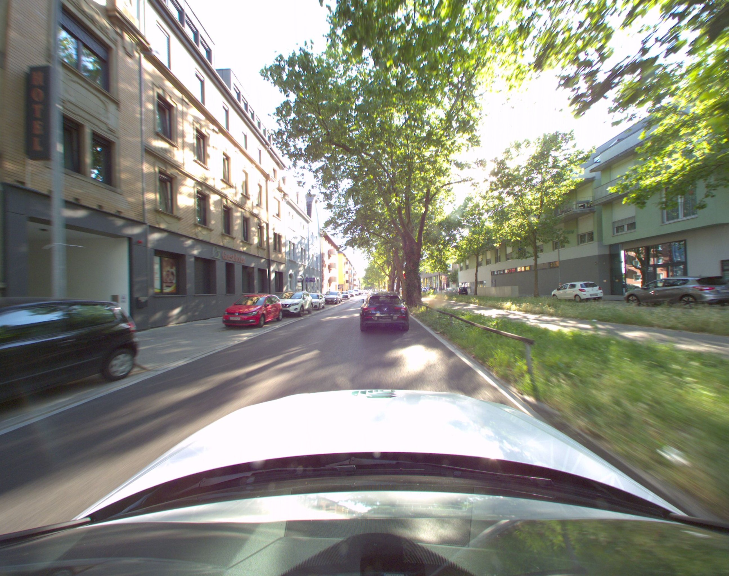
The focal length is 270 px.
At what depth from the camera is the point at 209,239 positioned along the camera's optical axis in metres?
15.6

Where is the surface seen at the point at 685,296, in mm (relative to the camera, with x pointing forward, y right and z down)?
(12876, 14916, 490)

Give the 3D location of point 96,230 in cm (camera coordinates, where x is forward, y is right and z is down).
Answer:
(899, -901, -181)

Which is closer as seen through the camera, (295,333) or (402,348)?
(402,348)

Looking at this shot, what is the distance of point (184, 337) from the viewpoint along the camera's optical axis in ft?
31.4

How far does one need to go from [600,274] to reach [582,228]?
16.7ft

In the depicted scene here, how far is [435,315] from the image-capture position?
12448mm

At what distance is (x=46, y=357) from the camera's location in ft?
13.2

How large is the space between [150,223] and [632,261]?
32.7m

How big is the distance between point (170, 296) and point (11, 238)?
567 centimetres

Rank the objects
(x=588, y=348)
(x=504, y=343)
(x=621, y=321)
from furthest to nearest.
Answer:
(x=621, y=321), (x=504, y=343), (x=588, y=348)

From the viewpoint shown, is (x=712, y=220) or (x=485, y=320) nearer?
(x=485, y=320)

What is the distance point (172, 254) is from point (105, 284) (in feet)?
10.0

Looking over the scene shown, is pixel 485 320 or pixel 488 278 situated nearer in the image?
pixel 485 320

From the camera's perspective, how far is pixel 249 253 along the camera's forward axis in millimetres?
20324

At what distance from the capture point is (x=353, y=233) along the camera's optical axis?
2964 centimetres

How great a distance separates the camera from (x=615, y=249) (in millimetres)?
24747

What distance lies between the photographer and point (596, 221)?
25375 mm

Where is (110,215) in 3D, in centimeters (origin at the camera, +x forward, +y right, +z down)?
(956, -906, -245)

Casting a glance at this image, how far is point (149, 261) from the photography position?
1132 centimetres

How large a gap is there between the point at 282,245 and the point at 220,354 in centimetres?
2149

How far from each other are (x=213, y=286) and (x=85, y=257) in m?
5.83

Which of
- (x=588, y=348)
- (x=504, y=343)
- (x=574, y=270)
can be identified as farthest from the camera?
(x=574, y=270)
